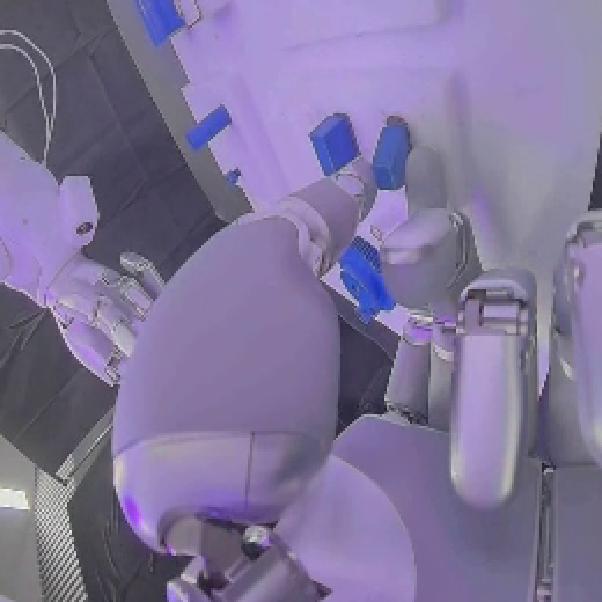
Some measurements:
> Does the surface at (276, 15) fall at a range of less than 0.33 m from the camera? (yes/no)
Yes
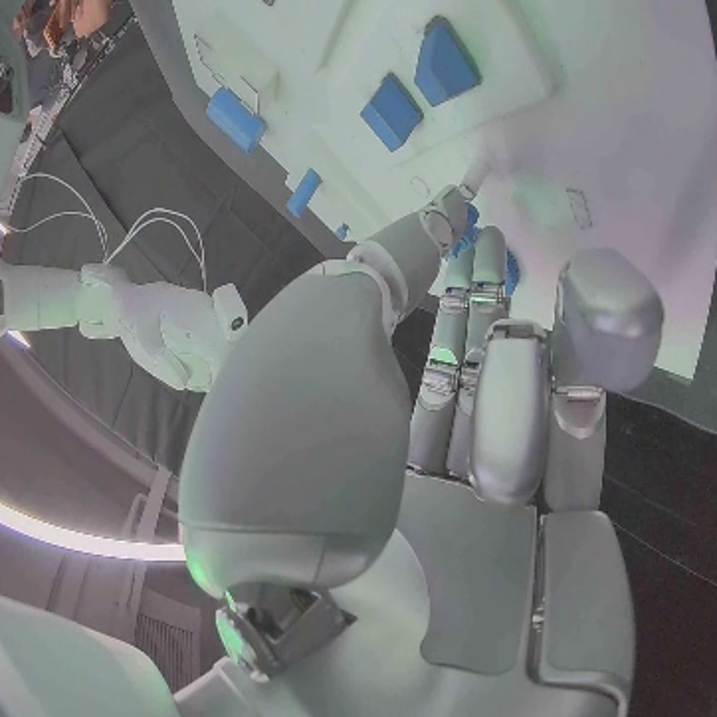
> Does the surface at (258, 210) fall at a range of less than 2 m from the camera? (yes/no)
Yes
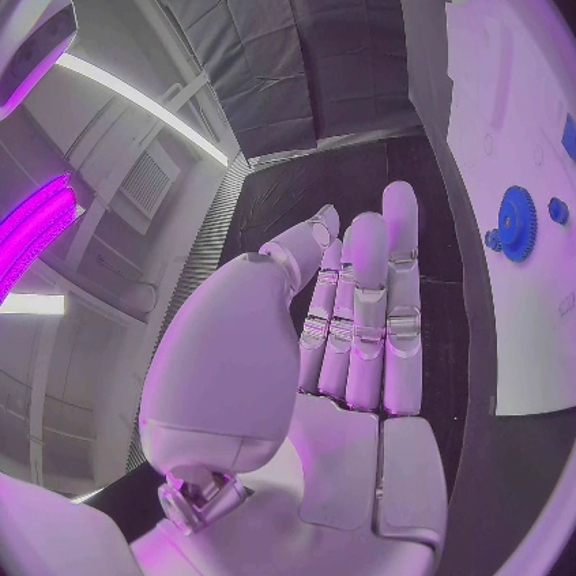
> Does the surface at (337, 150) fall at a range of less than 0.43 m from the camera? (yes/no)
No
